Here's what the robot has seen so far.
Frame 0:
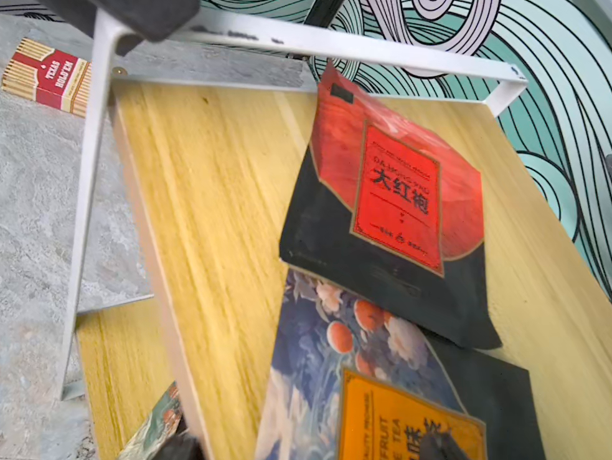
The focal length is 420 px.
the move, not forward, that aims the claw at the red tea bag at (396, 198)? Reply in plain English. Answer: Move the gripper 33 mm to the right and 26 mm up.
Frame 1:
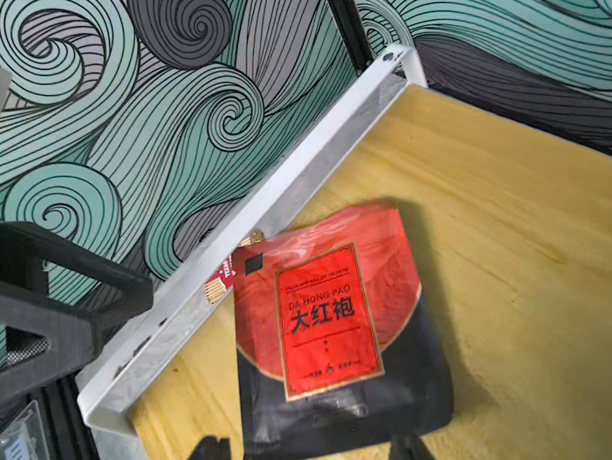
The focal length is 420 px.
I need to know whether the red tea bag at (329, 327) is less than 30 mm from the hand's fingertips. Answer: No
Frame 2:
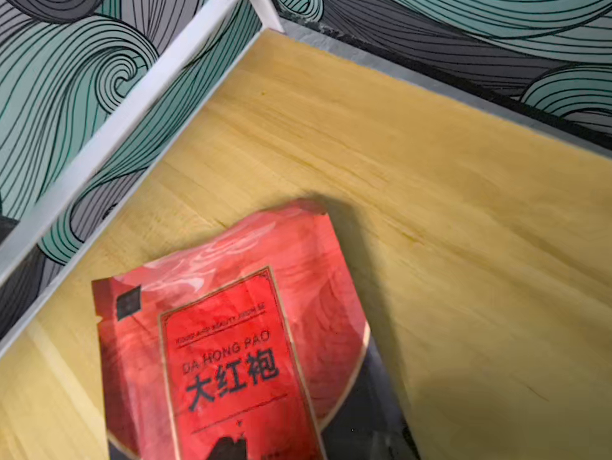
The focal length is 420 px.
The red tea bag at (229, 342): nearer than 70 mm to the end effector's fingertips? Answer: Yes
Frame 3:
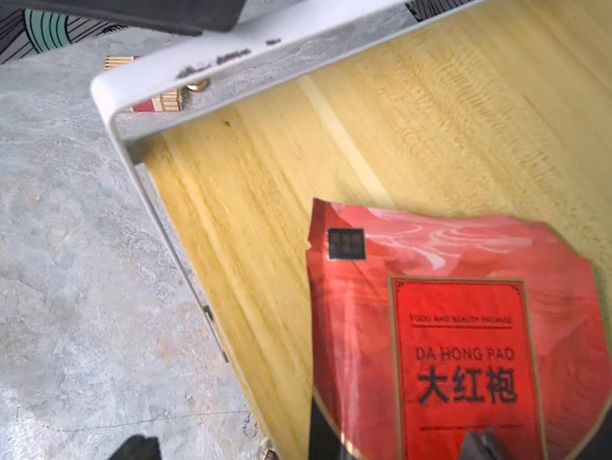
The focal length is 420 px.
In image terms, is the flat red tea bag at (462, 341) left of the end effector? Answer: No
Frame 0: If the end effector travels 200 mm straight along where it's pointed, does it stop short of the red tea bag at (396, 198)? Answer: No
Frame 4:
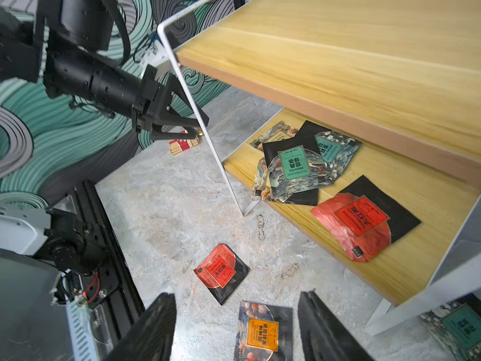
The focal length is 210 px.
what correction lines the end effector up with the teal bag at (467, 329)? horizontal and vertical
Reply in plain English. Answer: Adjust 321 mm to the right and 208 mm down.
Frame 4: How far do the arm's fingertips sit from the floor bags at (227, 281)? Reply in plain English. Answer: Roughly 329 mm.
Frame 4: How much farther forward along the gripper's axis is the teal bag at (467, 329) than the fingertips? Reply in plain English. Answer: It's 113 mm.
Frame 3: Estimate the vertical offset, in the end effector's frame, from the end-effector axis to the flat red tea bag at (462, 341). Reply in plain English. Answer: Offset is 21 mm up.
